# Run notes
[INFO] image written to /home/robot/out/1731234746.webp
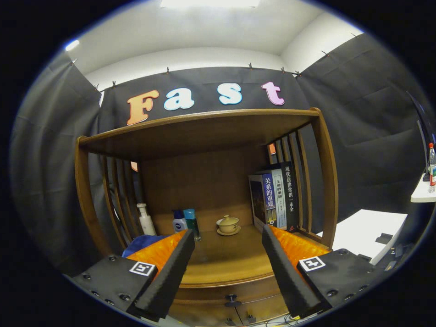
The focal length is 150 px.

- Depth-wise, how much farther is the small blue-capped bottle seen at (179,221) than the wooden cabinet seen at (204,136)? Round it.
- About 10 centimetres.
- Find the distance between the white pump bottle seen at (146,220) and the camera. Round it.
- It's 47 centimetres away.
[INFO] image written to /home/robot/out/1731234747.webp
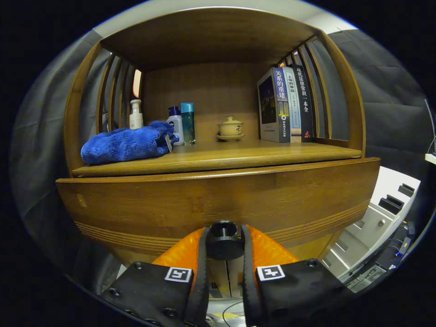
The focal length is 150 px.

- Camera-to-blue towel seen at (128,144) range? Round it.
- Approximately 21 centimetres.
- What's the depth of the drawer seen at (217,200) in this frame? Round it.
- 14 centimetres.
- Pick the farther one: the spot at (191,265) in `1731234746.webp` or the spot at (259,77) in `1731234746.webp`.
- The spot at (259,77) in `1731234746.webp`, by depth.
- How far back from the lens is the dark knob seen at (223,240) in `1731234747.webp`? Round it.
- It's about 11 centimetres away.
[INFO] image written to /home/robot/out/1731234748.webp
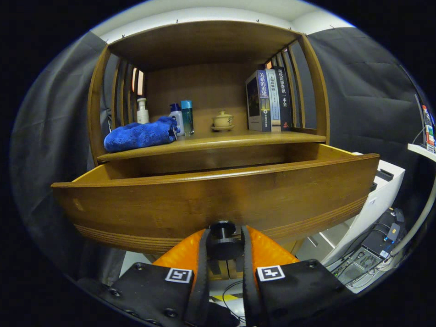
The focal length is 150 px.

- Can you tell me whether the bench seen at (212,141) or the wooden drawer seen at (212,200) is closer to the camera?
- That's the wooden drawer.
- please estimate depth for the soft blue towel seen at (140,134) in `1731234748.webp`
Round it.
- About 30 centimetres.
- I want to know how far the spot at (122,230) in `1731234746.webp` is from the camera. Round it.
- That's 33 centimetres.
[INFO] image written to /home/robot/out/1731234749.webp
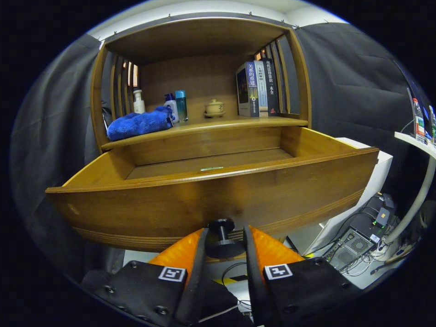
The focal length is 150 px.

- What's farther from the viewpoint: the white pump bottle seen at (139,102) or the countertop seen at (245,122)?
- That's the white pump bottle.
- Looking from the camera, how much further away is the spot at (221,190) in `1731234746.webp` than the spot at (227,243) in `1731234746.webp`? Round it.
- The spot at (221,190) in `1731234746.webp` is farther by 17 centimetres.
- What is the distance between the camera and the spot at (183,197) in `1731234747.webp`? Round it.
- 14 centimetres or so.
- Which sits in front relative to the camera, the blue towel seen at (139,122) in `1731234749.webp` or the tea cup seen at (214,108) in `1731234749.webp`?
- The blue towel is nearer the lens.
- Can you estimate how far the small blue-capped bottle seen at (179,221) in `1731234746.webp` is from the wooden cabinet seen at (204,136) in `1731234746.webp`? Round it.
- I'd say 37 centimetres.
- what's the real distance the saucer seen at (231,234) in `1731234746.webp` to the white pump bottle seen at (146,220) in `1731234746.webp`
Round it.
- Straight line: 33 centimetres.
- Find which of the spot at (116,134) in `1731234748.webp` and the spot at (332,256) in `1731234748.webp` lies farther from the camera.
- The spot at (332,256) in `1731234748.webp` sits farther back.
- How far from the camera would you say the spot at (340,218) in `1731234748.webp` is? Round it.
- About 16 centimetres.
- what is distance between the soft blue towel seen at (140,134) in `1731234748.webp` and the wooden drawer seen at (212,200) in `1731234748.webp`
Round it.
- They're about 25 centimetres apart.
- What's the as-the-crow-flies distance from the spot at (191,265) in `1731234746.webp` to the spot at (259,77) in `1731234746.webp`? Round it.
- ~156 centimetres
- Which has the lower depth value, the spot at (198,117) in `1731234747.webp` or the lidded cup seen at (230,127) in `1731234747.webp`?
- The lidded cup seen at (230,127) in `1731234747.webp` sits closer.
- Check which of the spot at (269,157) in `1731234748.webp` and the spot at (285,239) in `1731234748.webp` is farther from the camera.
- The farther one is the spot at (269,157) in `1731234748.webp`.
